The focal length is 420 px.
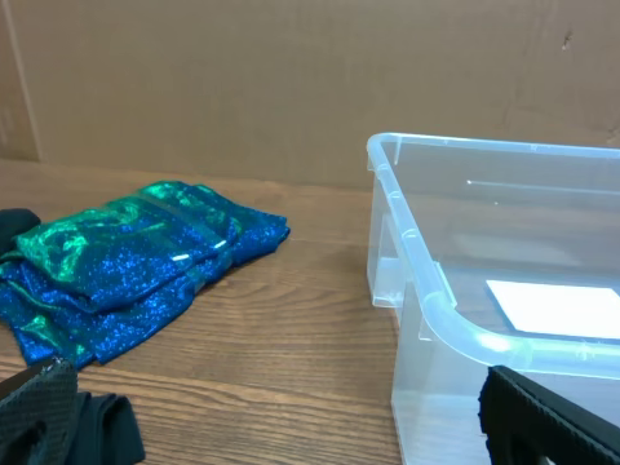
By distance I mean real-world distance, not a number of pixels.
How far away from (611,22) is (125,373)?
2.134 feet

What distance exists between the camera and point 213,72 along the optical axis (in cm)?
56.6

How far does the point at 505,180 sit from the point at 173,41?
0.444 meters

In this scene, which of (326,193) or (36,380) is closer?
(36,380)

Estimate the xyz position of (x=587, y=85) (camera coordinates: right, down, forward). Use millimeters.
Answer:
(352, -187, 561)

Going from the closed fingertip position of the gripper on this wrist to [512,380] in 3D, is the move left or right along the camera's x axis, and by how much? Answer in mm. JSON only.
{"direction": "right", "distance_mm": 49}

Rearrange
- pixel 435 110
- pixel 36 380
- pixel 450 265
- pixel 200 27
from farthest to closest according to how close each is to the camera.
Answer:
1. pixel 435 110
2. pixel 200 27
3. pixel 450 265
4. pixel 36 380

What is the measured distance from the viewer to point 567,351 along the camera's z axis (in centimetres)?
16.7

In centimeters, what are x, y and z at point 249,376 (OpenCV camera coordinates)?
(-4.5, 10.6, 30.6)

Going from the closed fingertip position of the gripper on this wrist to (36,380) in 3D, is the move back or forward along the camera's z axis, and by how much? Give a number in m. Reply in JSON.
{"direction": "back", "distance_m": 0.017}

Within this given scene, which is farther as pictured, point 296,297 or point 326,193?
point 326,193

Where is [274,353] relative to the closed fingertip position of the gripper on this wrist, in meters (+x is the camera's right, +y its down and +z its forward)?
(-0.020, 0.061, 0.234)

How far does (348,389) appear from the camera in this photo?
1.003ft

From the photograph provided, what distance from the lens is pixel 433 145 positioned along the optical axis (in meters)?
0.390

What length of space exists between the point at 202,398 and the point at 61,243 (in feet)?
0.629

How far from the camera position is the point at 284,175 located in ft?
2.068

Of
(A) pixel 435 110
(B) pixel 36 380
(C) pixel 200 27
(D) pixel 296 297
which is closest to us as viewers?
(B) pixel 36 380

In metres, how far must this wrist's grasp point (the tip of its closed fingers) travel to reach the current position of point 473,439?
0.170

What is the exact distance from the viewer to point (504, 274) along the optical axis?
441mm

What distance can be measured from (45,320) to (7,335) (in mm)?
36

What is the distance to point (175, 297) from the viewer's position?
35.2 centimetres

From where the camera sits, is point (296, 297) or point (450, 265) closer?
point (296, 297)

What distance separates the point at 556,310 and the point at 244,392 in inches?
11.56

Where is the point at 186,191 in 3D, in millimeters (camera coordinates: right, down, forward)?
(-144, -47, 480)

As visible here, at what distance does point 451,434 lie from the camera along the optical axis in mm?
222

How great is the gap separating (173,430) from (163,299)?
0.116m

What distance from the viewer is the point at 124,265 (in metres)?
0.343
